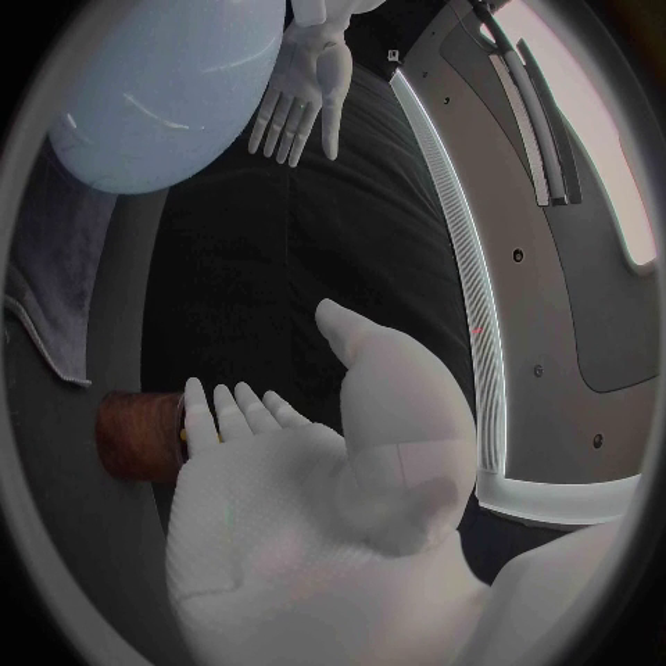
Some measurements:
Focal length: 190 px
Which is nearest the camera out of pixel (344,264) and pixel (426,301)?
=> Pixel (344,264).
Pixel (394,300): less than 40 centimetres from camera? (yes/no)
=> No.
Give the depth of pixel (487,387) relative to the camera.
=> Roughly 105.9 centimetres.
Between pixel (350,283) and pixel (466,290), what's closest to the camera?
=> Pixel (350,283).
I'd like the distance from the camera to pixel (440,300).
=> Roughly 108.4 centimetres.
Now find how far pixel (466,290) is from pixel (440,300).
=> Roughly 38.8 centimetres.
Between pixel (394,300) and pixel (344,264), how far is it?
=> Roughly 30.1 centimetres.
